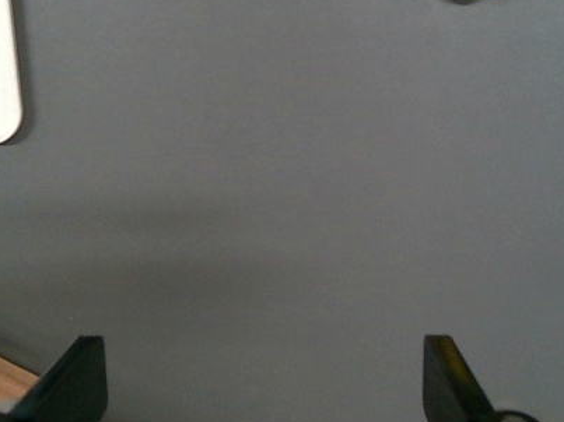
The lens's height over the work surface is 53 cm.
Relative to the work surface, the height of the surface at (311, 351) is 0 cm.
